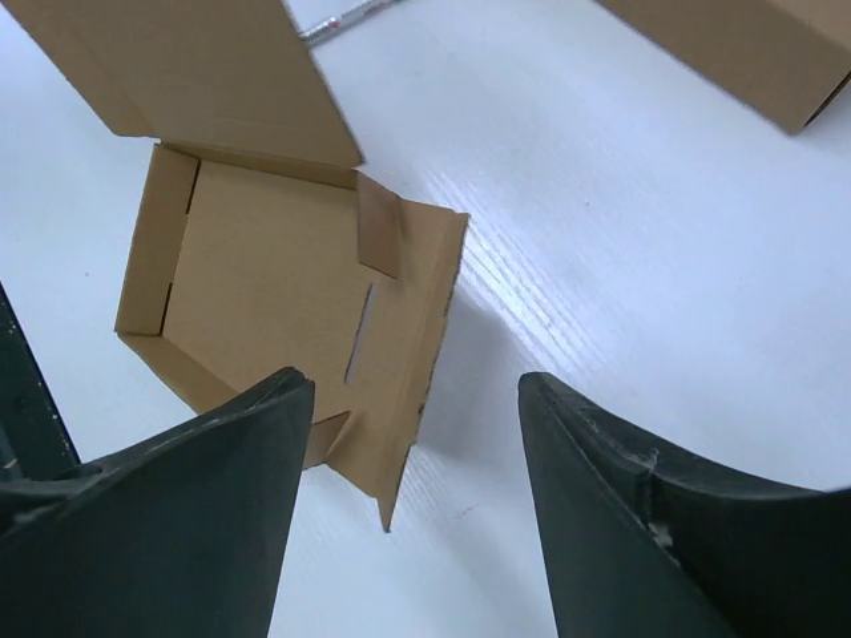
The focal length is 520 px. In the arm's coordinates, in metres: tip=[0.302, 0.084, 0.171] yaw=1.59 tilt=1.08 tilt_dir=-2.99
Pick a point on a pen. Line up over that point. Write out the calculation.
Pen: at (333, 25)
Spot straight below the gripper: (487, 400)
Gap right in the image: about -0.108 m
Gap up in the image: about 0.271 m
Image right, in the arm's axes = (cos(yaw), sin(yaw)) = (cos(1.59), sin(1.59)) = (-0.019, 1.000)
Image up, in the arm's axes = (-sin(yaw), cos(yaw)) = (-1.000, -0.019)
Move = gap right * image right + gap up * image up = -0.108 * (-0.019, 1.000) + 0.271 * (-1.000, -0.019) = (-0.269, -0.113) m
Goal = tip + move = (0.302, 0.084) + (-0.269, -0.113) = (0.033, -0.029) m
Length of the move = sqrt((-0.269)^2 + (-0.113)^2) = 0.292 m
Lined up already (within 0.02 m)? 0.292 >= 0.02, so no
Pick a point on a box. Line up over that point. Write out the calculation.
Box: at (275, 259)
Spot straight below the gripper: (487, 400)
Gap right in the image: about -0.107 m
Gap up in the image: about 0.074 m
Image right, in the arm's axes = (cos(yaw), sin(yaw)) = (cos(1.59), sin(1.59)) = (-0.019, 1.000)
Image up, in the arm's axes = (-sin(yaw), cos(yaw)) = (-1.000, -0.019)
Move = gap right * image right + gap up * image up = -0.107 * (-0.019, 1.000) + 0.074 * (-1.000, -0.019) = (-0.072, -0.108) m
Goal = tip + move = (0.302, 0.084) + (-0.072, -0.108) = (0.230, -0.024) m
Length of the move = sqrt((-0.072)^2 + (-0.108)^2) = 0.130 m
Lined up already (within 0.02 m)? 0.130 >= 0.02, so no
